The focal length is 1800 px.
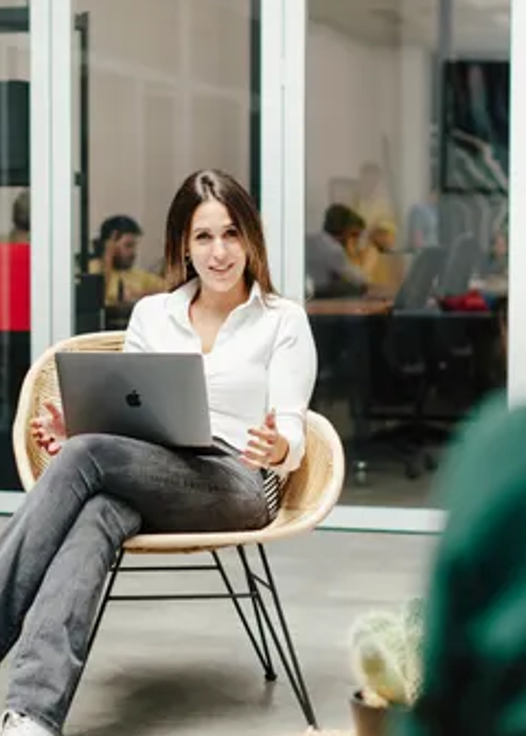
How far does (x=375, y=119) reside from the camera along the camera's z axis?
22.3 ft

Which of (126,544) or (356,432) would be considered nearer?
(126,544)

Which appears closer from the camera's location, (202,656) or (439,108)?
(202,656)

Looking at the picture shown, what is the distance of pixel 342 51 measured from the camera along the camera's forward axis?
6.79 metres

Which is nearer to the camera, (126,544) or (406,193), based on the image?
(126,544)

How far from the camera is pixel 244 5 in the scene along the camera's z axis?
6.85 metres

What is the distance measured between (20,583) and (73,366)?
511mm

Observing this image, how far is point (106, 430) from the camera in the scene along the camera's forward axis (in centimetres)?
376

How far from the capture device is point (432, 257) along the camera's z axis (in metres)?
6.78

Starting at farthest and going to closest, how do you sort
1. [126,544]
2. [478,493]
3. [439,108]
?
1. [439,108]
2. [126,544]
3. [478,493]

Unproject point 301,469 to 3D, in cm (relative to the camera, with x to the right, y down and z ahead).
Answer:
(9, 23, 408)

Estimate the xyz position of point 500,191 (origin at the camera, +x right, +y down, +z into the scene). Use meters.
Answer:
(0.87, -0.65, 6.66)

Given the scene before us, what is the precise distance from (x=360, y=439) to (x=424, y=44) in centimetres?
151

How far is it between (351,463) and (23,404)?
285 cm

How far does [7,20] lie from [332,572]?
8.85ft

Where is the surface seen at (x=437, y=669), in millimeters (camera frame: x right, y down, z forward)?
(81, 140, 839)

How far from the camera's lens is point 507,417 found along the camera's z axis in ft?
2.65

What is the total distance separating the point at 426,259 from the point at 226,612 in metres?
2.20

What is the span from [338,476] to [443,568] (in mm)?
3178

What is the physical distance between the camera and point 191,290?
418cm

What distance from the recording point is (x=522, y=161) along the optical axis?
21.7ft

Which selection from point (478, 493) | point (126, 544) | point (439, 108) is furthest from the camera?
point (439, 108)

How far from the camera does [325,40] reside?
6801 mm
